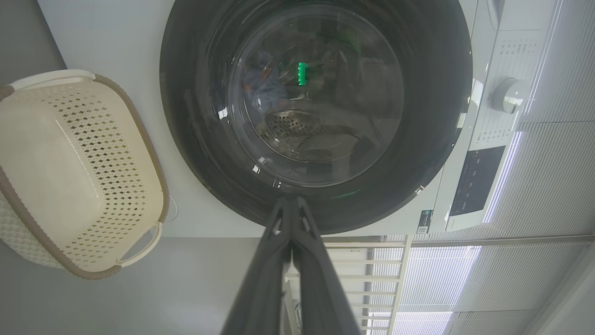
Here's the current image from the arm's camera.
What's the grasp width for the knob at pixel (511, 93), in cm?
approx. 5.4 centimetres
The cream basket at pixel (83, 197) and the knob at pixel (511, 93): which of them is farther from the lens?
the cream basket
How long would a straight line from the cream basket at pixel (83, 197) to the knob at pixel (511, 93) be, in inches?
approx. 30.5 inches
